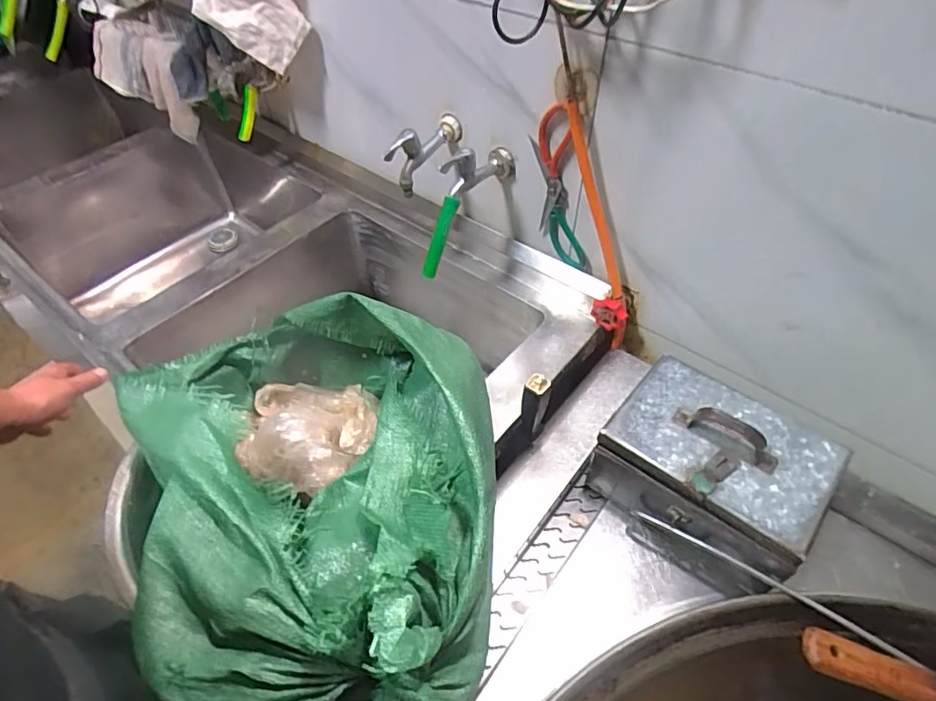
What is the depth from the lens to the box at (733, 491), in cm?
67.9
